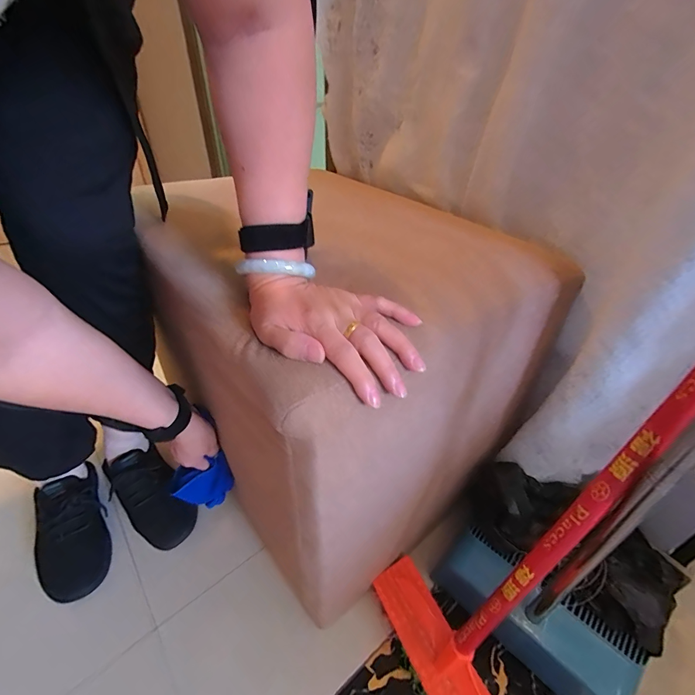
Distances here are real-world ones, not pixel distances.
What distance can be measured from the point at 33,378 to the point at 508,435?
0.575 meters

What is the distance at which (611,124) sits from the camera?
14.96 inches

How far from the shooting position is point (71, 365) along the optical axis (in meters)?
0.317

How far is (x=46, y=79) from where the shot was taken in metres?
0.338

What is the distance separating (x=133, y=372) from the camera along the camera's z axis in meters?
0.377

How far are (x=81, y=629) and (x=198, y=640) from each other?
0.161m

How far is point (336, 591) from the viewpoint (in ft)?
1.375

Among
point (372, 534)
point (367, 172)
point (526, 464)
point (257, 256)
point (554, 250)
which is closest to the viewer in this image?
point (257, 256)

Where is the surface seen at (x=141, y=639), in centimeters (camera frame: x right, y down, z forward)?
(-27.0, 38.2, 47.6)

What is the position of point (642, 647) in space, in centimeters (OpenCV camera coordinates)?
(32.4, 33.0, 39.9)

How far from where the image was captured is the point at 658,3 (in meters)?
0.344

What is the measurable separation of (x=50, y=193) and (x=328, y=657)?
0.633m

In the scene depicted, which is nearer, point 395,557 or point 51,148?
point 51,148

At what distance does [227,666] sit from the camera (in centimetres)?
45.8

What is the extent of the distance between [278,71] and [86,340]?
27.6 centimetres

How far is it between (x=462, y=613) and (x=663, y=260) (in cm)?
50.3

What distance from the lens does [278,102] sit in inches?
10.45

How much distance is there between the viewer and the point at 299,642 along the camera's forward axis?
1.560 feet

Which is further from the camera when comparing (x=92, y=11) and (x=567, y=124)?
(x=567, y=124)

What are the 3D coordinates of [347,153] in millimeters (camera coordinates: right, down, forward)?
(1, -367, 688)

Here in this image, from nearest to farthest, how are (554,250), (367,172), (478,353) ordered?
(478,353) < (554,250) < (367,172)

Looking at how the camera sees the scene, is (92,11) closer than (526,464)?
Yes

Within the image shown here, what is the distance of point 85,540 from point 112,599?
0.302 feet
